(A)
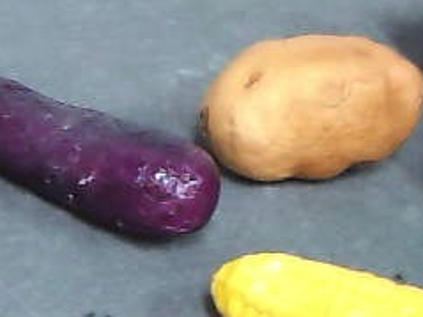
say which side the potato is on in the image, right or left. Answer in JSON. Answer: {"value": "right"}
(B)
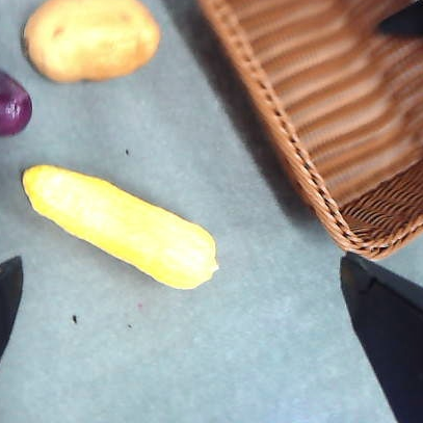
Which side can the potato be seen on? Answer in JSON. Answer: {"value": "left"}
